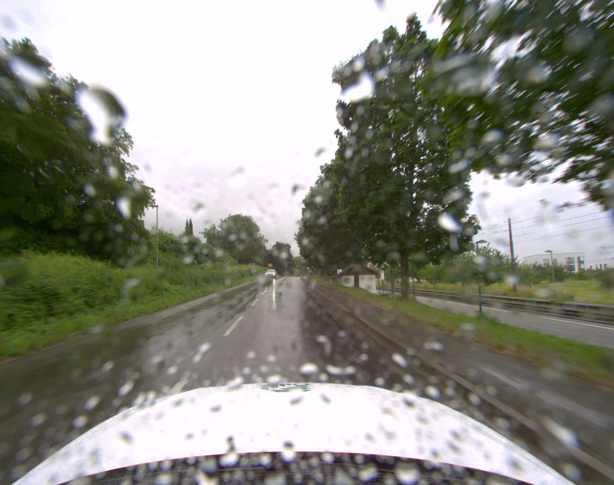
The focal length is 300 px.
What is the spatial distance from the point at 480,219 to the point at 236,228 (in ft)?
201

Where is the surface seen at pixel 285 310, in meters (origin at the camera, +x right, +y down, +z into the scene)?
(-0.86, 2.56, 11.22)

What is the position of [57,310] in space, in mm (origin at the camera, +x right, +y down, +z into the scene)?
(-6614, 1763, 7275)

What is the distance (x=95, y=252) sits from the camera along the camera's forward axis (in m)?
22.5

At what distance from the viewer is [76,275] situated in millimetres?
9018

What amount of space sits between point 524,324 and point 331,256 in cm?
1517

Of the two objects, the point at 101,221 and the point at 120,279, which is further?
the point at 101,221

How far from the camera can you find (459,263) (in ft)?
164

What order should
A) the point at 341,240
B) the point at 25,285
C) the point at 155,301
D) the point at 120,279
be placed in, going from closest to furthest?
the point at 25,285 < the point at 155,301 < the point at 120,279 < the point at 341,240

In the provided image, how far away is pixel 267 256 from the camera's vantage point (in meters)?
78.2

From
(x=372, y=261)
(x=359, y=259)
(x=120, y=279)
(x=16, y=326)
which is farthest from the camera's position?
(x=359, y=259)

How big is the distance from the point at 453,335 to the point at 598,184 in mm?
3337

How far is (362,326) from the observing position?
8.20m

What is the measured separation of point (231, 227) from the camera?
236 ft

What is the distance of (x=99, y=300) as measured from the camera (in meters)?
9.18

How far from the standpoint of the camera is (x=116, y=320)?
8.16 m

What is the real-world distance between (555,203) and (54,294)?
451 inches

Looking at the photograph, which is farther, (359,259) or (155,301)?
(359,259)

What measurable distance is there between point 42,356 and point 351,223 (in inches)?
505

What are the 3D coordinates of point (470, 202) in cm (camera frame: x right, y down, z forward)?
(668, -159, 1331)

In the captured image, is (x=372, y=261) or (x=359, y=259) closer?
(x=372, y=261)

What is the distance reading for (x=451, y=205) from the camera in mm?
14958

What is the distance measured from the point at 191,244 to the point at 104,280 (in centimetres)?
3482
